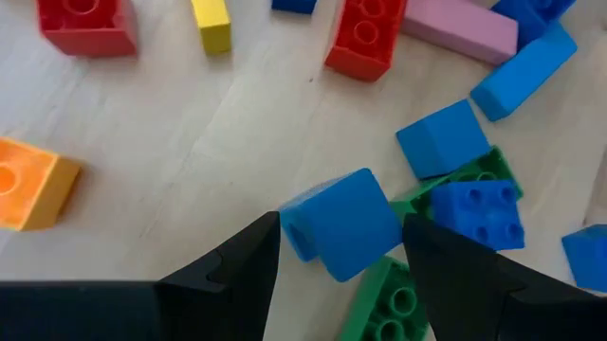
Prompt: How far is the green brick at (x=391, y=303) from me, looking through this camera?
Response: around 144 mm

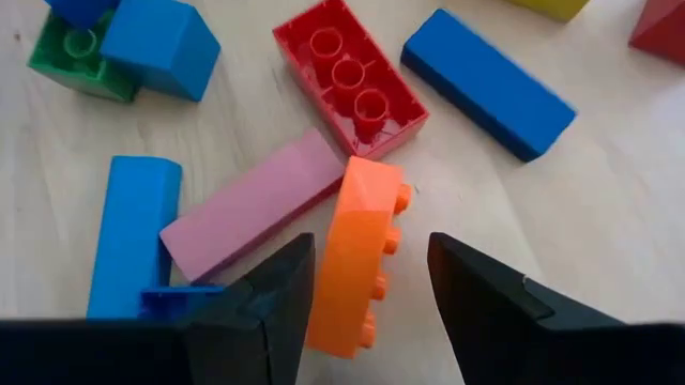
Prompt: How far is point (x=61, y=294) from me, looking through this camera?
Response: around 147 mm

